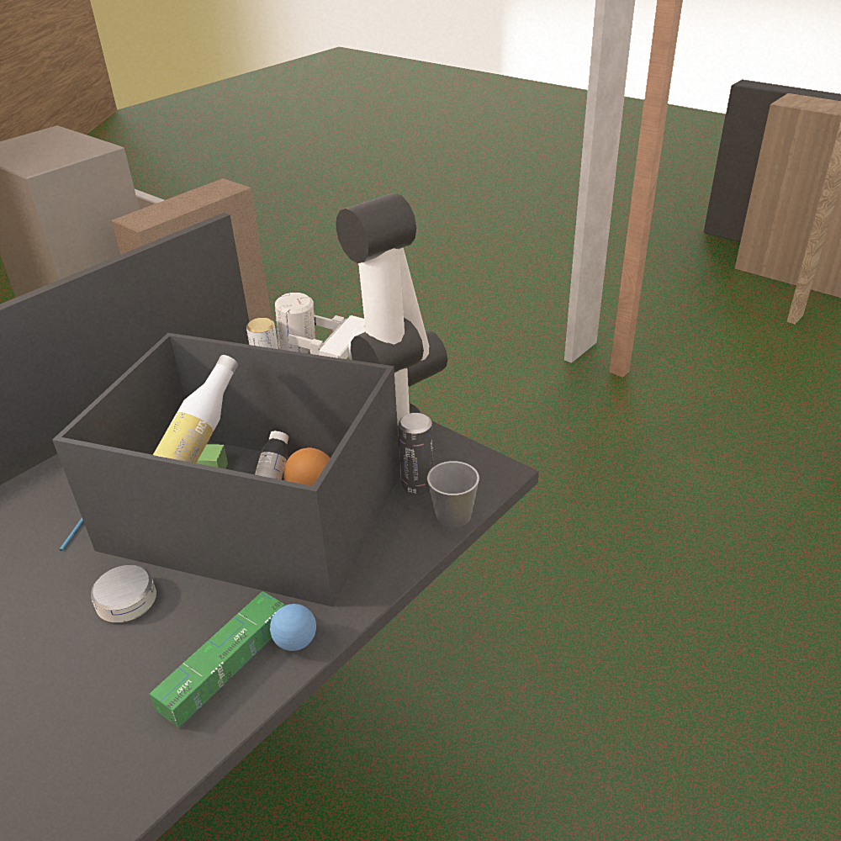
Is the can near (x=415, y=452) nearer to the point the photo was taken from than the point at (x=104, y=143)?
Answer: Yes.
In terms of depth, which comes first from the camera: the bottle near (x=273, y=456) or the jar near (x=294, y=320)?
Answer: The bottle.
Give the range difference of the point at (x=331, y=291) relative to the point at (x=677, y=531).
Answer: 1.16 m.
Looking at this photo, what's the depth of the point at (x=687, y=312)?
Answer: 3.13 m.
